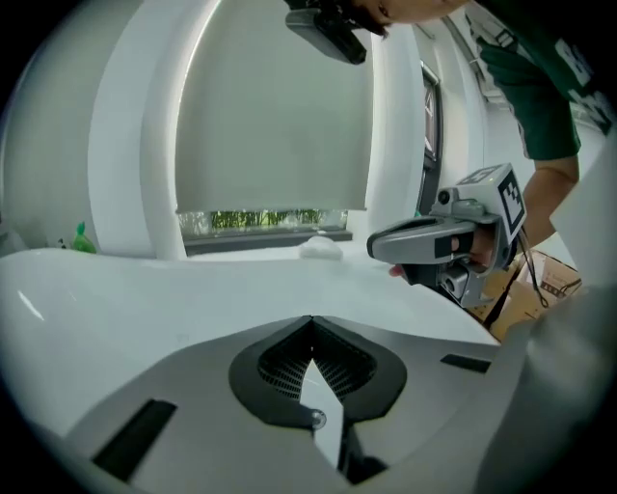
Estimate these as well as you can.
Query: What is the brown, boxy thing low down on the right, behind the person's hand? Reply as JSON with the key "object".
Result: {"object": "cardboard box"}
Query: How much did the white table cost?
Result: Can't tell from the photo.
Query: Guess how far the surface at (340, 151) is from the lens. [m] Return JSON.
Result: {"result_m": 0.518}
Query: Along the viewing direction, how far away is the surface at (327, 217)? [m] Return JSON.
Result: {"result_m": 0.878}
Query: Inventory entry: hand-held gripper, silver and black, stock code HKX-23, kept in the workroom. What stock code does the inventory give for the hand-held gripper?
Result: The stock code given for the gripper is HKX-23.
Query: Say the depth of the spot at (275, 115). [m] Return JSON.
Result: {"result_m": 0.390}
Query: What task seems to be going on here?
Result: Someone seems to be handling a bladed tool with hand-held grippers.
